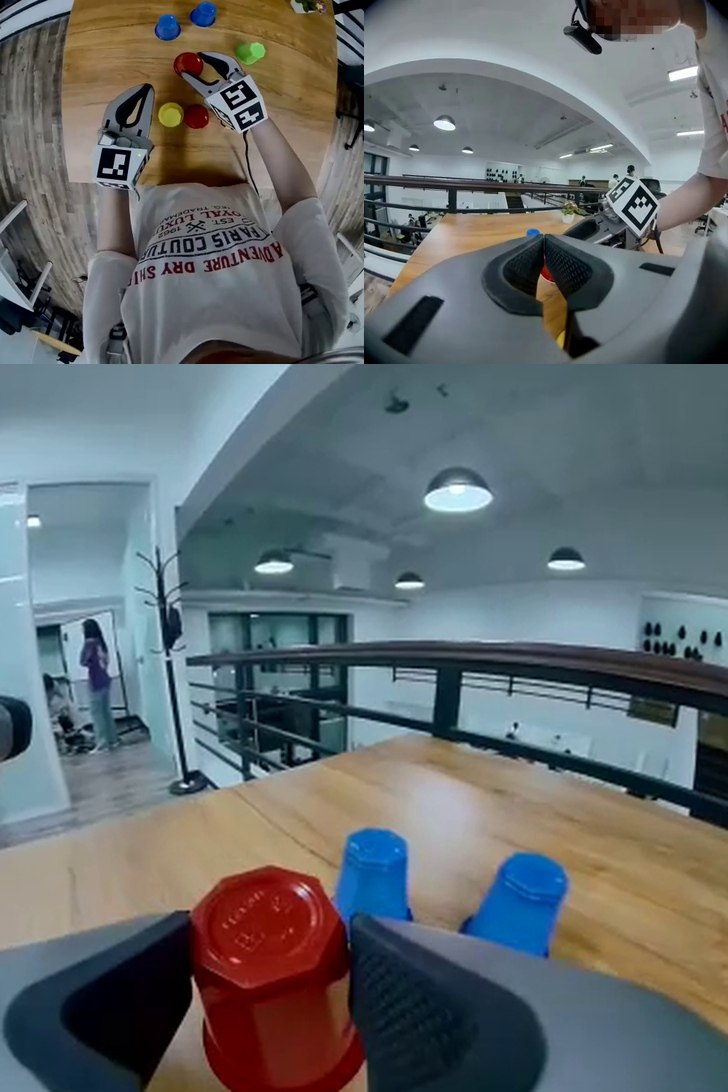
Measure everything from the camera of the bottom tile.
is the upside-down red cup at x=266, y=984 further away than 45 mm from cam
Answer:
Yes
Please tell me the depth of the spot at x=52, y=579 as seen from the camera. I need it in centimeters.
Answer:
The depth is 267.2 cm.
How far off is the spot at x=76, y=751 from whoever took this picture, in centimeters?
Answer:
287.3 cm or so.
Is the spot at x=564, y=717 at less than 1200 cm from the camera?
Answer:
Yes
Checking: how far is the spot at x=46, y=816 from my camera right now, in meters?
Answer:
The depth is 1.533 m.
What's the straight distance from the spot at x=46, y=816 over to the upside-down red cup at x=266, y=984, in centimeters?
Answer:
My estimate is 265.5 cm.
